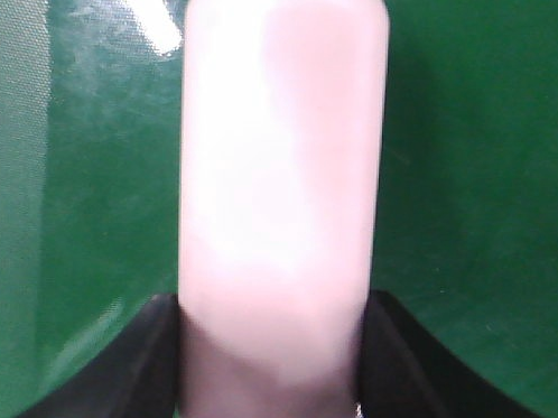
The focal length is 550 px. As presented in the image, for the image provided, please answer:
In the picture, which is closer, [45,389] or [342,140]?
[342,140]

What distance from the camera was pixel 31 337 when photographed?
241 mm

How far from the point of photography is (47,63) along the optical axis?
0.666 feet

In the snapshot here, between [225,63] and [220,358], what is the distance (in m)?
0.05

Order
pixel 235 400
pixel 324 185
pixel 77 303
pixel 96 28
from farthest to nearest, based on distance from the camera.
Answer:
pixel 77 303 > pixel 96 28 > pixel 324 185 > pixel 235 400

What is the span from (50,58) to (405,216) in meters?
0.14

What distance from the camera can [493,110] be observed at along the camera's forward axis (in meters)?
0.20

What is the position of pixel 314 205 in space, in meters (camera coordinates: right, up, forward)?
(0.007, 0.001, 0.108)

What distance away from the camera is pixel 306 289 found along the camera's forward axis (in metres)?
0.11

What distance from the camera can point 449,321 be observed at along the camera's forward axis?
22.7 centimetres

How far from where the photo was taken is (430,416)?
3.16 inches

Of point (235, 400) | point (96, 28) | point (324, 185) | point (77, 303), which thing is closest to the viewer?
point (235, 400)

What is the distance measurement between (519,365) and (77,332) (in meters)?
0.18

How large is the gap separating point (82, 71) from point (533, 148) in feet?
0.55

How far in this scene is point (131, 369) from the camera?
0.301 ft

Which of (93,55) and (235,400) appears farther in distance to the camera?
(93,55)

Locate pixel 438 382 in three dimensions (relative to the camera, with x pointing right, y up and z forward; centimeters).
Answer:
(2.5, -2.7, 8.9)

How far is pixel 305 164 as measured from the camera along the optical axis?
10.6 centimetres

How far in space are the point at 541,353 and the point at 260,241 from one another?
0.563 ft

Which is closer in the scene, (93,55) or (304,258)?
(304,258)

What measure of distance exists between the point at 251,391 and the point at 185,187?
5.0 cm

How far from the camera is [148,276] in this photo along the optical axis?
229 mm

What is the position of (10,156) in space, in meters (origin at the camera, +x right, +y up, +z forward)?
(-0.104, 0.021, 0.215)
